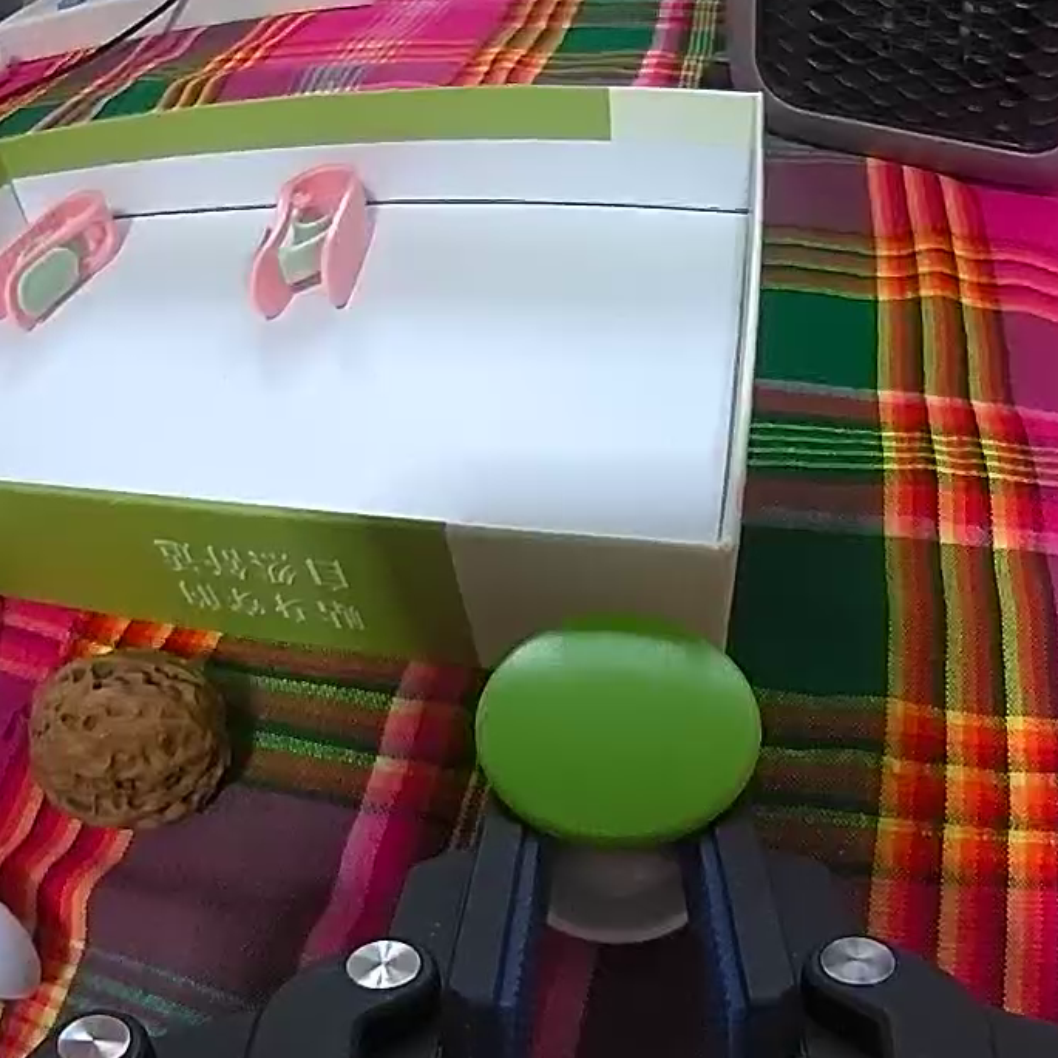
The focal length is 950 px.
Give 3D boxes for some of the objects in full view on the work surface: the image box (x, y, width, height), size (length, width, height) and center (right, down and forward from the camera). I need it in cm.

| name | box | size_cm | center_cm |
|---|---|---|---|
| walnut | [29, 650, 201, 178] | [2.8, 2.0, 2.5] | [-5.7, 3.4, 13.1] |

